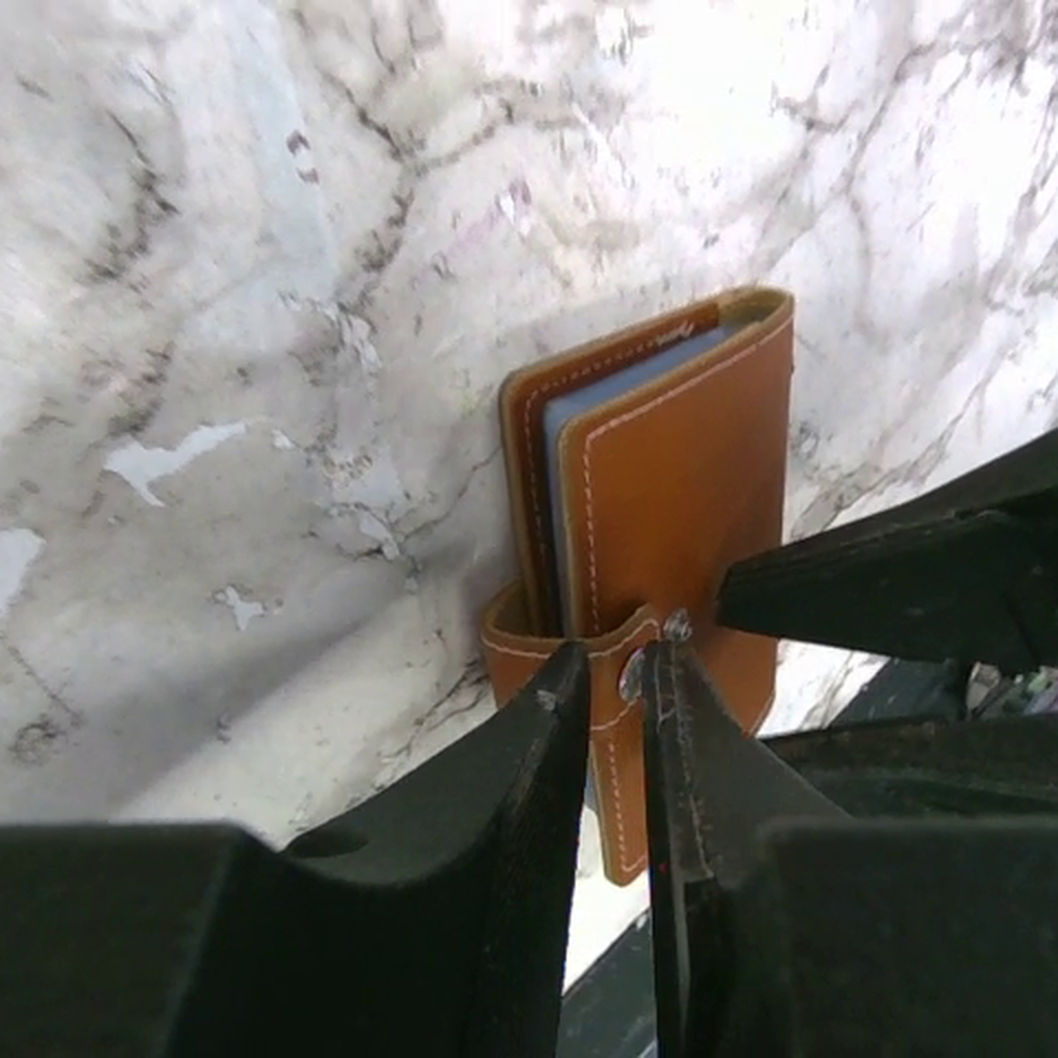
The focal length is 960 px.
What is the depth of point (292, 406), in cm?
13.4
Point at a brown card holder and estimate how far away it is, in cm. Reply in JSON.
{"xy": [671, 452], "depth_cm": 16.9}
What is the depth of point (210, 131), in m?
0.114
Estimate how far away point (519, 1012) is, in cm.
7.7
